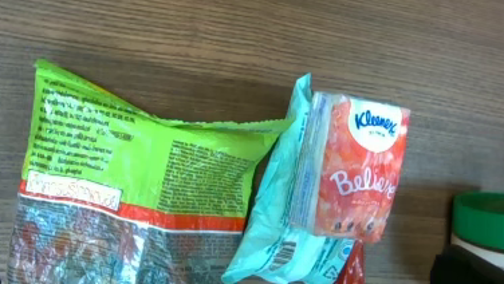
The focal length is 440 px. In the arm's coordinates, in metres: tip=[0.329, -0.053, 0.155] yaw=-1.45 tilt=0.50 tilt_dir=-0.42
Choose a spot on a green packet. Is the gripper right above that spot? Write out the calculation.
Green packet: pixel (137, 181)
Spot straight below the gripper: (144, 170)
Gap right in the image: about -0.004 m
Gap up in the image: about -0.006 m
Image right, in the arm's axes = (cos(yaw), sin(yaw)) = (cos(-1.45), sin(-1.45)) = (0.121, -0.993)
Image up, in the arm's axes = (-sin(yaw), cos(yaw)) = (0.993, 0.121)
Move = gap right * image right + gap up * image up = -0.004 * (0.121, -0.993) + (-0.006) * (0.993, 0.121) = (-0.006, 0.003) m
New position = tip + move = (0.329, -0.053) + (-0.006, 0.003) = (0.323, -0.050) m
Length of the move = sqrt((-0.006)^2 + 0.003^2) = 0.007 m
Lined up (within 0.02 m)? 0.007 < 0.02, so yes
